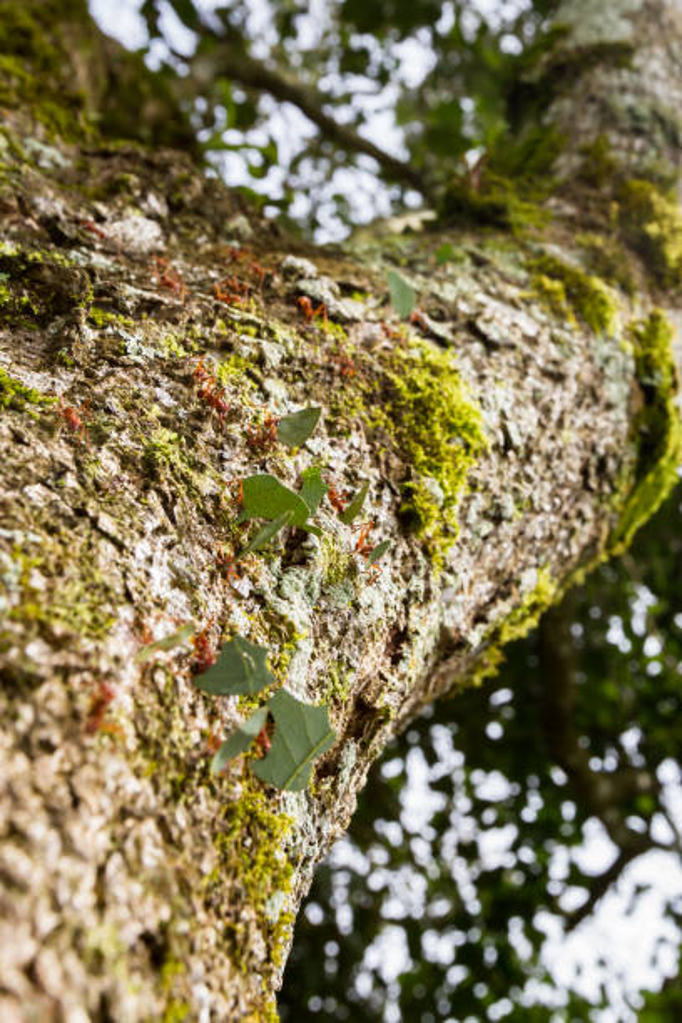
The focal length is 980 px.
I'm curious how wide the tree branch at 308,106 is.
Roughly 0.06 m.
